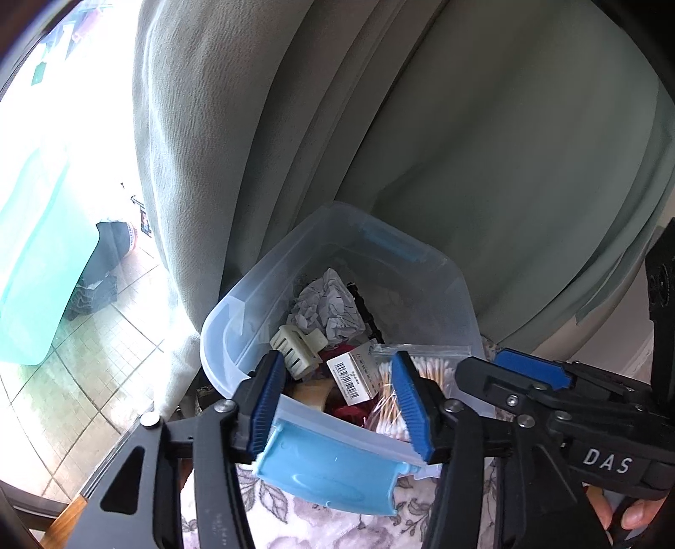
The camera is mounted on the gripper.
| the crumpled paper at 325,304 camera distance | 27.0 cm |
| farther-by the cream hair clip at 295,346 vs point 179,245 | 10.3 cm |
| point 227,178 range from camera | 12.2 cm |
| far object point 283,495 vs point 521,343 | Point 521,343 |
| estimated depth of point 396,475 | 12.1 cm |
| est. distance point 521,343 to the cream hair clip at 295,346 | 44.2 cm |
